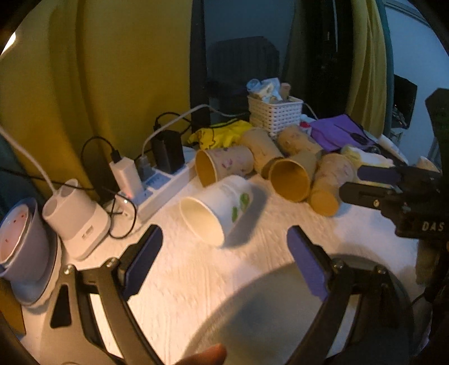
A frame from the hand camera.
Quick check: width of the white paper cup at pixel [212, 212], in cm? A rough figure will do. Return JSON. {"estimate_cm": 6}
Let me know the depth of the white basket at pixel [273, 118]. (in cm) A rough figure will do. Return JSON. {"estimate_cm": 32}
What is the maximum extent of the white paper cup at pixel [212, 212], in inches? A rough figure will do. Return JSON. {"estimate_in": 4}
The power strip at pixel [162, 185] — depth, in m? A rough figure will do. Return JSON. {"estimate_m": 0.27}
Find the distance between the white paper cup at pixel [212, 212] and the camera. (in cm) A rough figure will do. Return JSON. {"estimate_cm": 18}
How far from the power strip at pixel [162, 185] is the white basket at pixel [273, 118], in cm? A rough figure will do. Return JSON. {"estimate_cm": 25}
